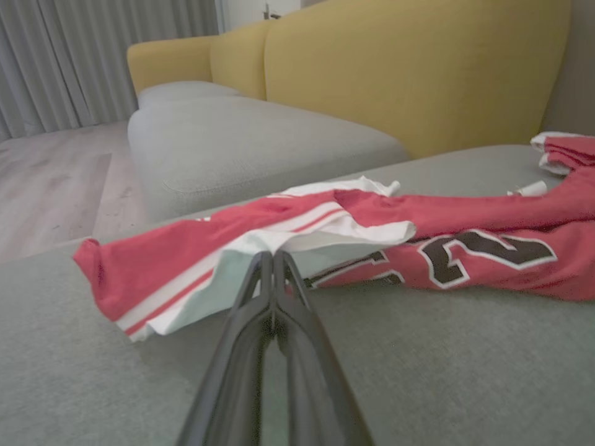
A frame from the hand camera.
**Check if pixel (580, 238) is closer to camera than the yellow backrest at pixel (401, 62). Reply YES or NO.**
YES

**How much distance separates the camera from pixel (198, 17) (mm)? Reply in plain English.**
Measured from the camera, pixel (198, 17) is 3000 millimetres away.

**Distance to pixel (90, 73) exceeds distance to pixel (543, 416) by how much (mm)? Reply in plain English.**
Seen from the camera, pixel (90, 73) lies further off than pixel (543, 416) by about 2633 millimetres.

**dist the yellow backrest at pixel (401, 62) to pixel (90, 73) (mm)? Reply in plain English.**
From the yellow backrest at pixel (401, 62) to pixel (90, 73) it is 3216 millimetres.

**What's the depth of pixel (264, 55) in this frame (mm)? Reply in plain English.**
The distance from the camera to pixel (264, 55) is 1444 millimetres.

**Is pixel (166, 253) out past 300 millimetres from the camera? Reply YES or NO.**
NO

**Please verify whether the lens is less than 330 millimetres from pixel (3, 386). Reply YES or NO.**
YES

